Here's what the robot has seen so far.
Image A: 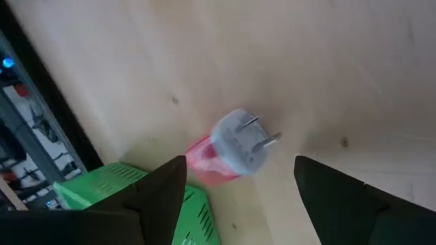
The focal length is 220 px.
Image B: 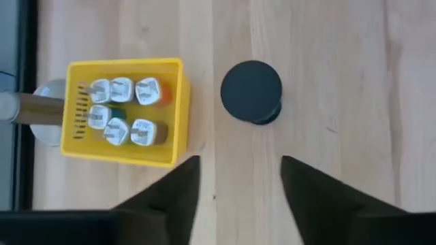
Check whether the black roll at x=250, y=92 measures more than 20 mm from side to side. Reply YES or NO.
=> YES
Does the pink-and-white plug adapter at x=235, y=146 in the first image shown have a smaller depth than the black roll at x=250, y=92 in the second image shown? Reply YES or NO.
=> YES
